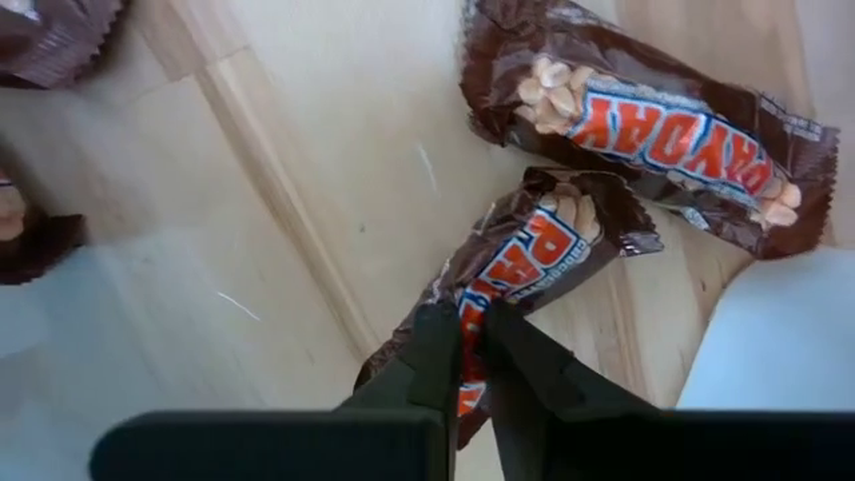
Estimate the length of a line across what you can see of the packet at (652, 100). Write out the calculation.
True span ≈ 2.8 cm
Edge pixels: (620, 176), (671, 58)
Apparent span = √((671 - 620)² + (176 - 58)²) = 129 px
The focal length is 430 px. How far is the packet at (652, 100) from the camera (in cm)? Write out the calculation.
Depth = focal length · true span / apparent span = 430 · 2.8 / 129 = 9.3 cm
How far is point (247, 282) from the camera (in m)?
0.121
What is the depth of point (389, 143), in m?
0.113
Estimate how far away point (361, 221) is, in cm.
11.8
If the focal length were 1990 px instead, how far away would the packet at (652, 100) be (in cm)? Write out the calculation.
Depth = focal length · true span / apparent span = 1990 · 2.8 / 129 = 43.2 cm
